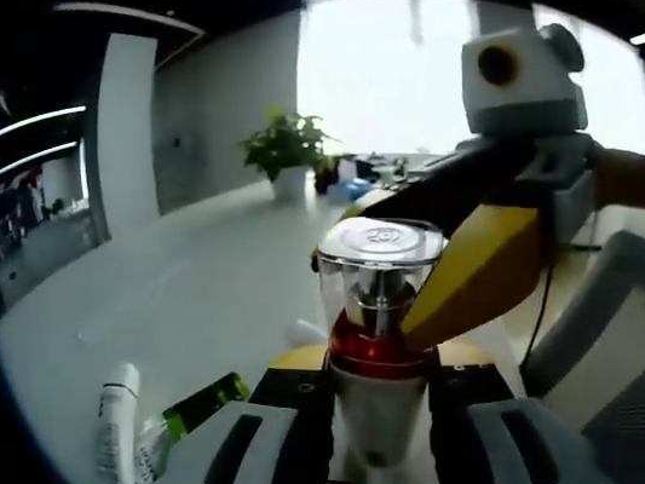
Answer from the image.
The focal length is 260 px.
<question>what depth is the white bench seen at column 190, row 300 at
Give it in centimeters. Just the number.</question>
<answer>35.8</answer>
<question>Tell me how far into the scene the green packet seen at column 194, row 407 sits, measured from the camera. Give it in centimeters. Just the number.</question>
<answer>18.0</answer>
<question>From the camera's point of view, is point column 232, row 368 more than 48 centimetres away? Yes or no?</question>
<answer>No.</answer>
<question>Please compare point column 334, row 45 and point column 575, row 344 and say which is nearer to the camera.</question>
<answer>point column 575, row 344</answer>
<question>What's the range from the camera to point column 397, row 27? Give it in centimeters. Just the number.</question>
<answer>167.3</answer>
